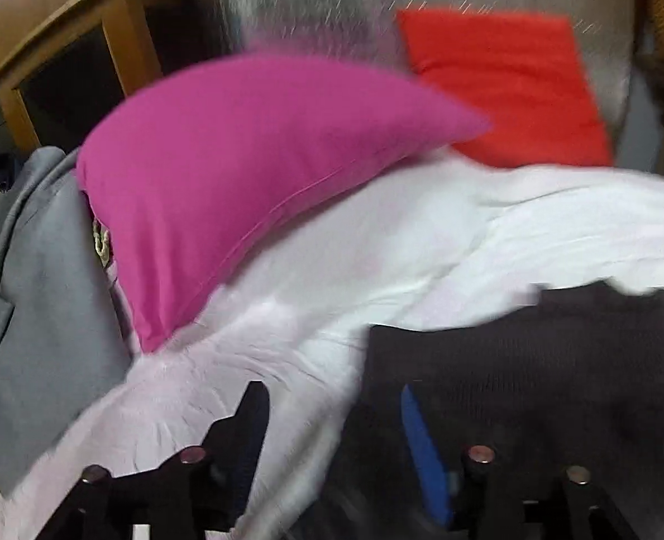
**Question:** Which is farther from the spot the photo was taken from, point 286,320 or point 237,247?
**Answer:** point 286,320

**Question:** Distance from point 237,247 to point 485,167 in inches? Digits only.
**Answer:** 17.1

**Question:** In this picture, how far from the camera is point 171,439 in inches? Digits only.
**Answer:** 9.6

